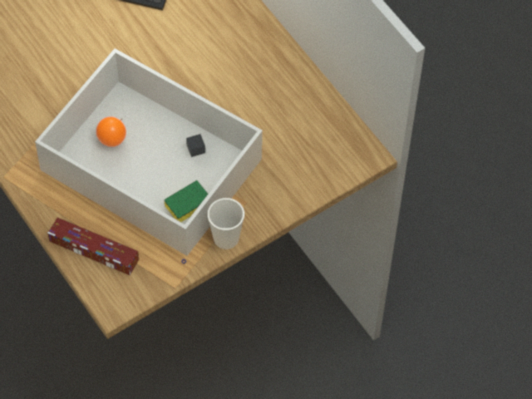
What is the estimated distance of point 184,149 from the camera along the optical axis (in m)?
3.939

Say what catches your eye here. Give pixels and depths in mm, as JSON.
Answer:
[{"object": "cup", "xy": [226, 222], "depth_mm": 3819}, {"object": "sponge", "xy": [185, 201], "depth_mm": 3837}]

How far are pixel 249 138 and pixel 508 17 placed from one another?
5.419 ft

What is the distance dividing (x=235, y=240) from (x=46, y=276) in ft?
3.796

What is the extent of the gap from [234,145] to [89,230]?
0.399 meters

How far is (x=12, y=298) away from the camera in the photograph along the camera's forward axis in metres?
4.767

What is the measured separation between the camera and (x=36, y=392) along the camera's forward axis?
4.625 m

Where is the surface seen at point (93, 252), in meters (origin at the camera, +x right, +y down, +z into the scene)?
(-0.374, 0.114, 3.759)

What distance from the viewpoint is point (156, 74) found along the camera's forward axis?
3.900 m

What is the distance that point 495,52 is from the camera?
204.93 inches

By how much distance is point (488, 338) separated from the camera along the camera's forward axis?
4.722m

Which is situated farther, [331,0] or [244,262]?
[244,262]

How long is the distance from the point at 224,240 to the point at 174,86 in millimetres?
382

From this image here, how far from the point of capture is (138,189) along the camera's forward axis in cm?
388.3

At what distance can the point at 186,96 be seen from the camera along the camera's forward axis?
153.23 inches

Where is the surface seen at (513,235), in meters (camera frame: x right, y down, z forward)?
(0.697, 0.102, 4.886)

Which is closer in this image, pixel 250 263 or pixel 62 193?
pixel 62 193
